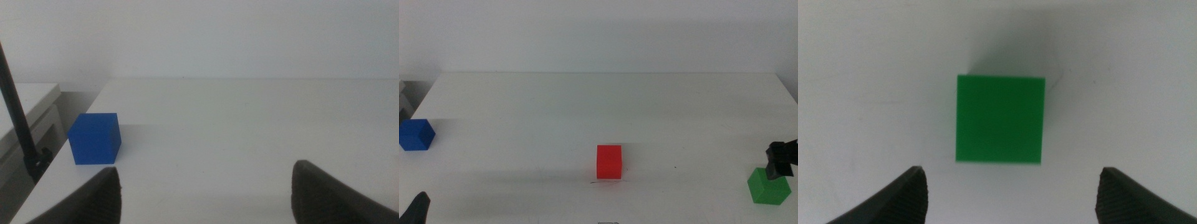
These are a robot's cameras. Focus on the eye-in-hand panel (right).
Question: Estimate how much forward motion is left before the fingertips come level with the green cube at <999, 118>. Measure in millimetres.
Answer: 44

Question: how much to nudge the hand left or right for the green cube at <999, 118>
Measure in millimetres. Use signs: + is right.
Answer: -5

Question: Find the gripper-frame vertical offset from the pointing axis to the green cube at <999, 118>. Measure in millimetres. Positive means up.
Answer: 15

